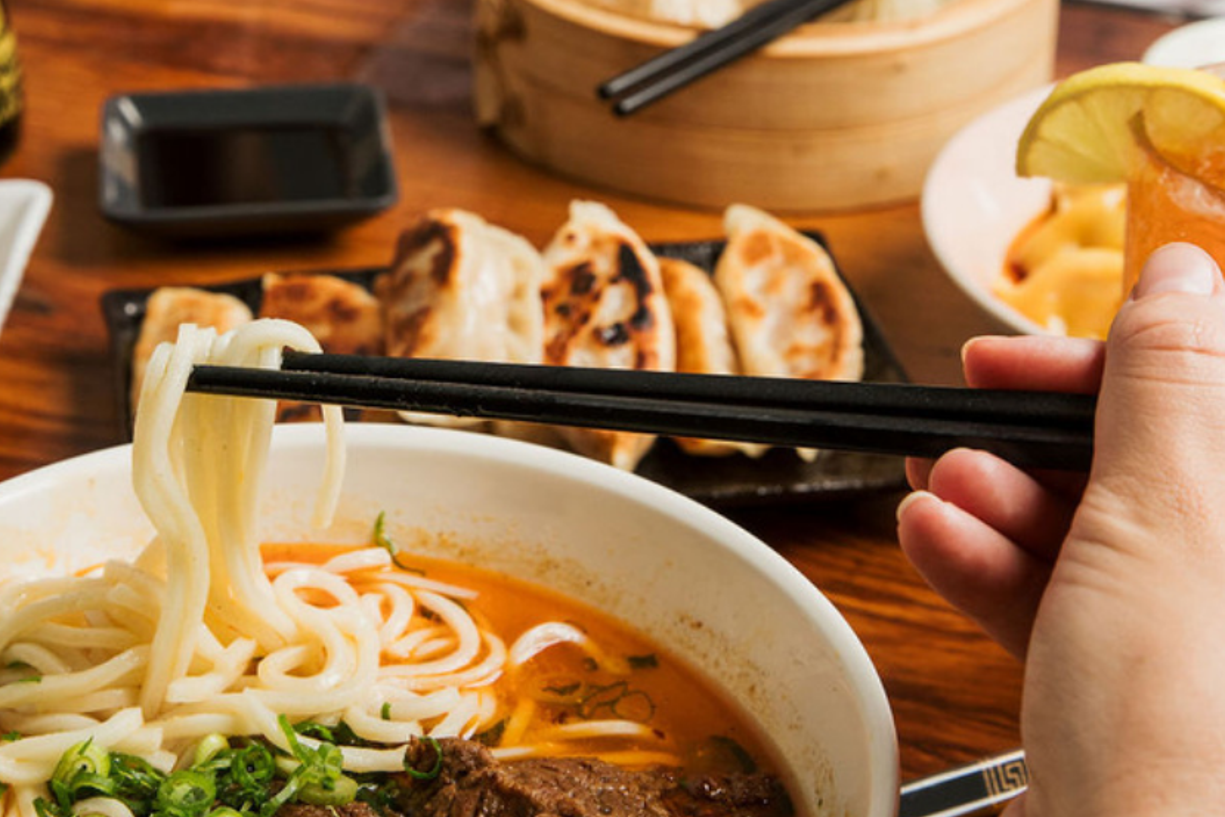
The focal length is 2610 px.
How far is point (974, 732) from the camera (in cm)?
57.0
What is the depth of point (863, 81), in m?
0.760
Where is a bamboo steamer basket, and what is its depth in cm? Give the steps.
Location: (792, 83)
Edge pixels: (478, 25), (1057, 34)
Size in the image = √((1057 − 478)² + (34 − 25)²) = 579 px
Physical size ≈ 17.4 cm
Distance = focal length × physical size ÷ size in the image = 2610 × 17.4 ÷ 579 = 78.4 cm
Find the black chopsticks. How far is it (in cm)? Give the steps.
Location: (687, 404)
Edge pixels: (189, 378), (1089, 429)
Size in the image = √((1089 − 189)² + (429 − 378)²) = 901 px
Physical size ≈ 16.1 cm
Distance = focal length × physical size ÷ size in the image = 2610 × 16.1 ÷ 901 = 46.6 cm
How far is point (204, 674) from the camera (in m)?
0.525
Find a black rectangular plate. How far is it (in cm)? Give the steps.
Location: (662, 455)
Edge pixels: (101, 303), (899, 463)
Size in the image = √((899 − 101)² + (463 − 303)²) = 814 px
Physical size ≈ 19.6 cm
Distance = focal length × physical size ÷ size in the image = 2610 × 19.6 ÷ 814 = 62.8 cm
